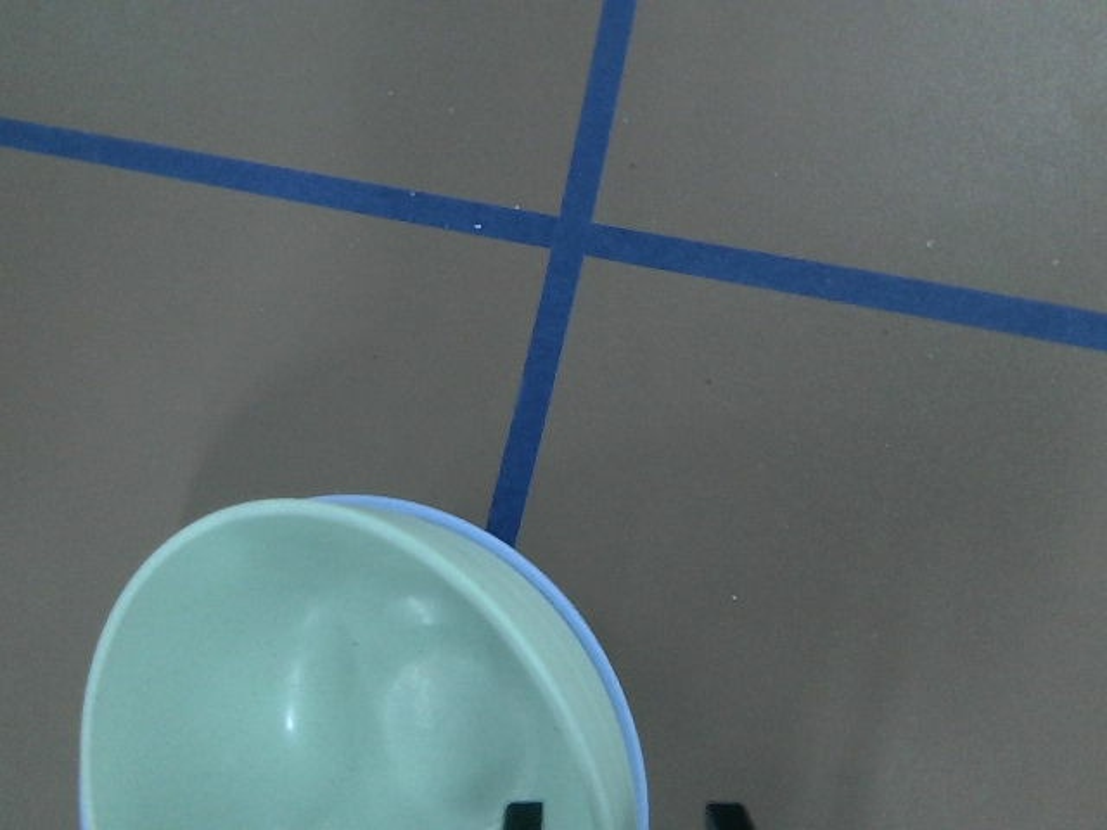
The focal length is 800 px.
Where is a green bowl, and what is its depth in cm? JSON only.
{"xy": [336, 661], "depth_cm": 22.4}
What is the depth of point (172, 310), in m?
0.258
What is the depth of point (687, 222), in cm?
23.1
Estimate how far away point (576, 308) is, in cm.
23.5
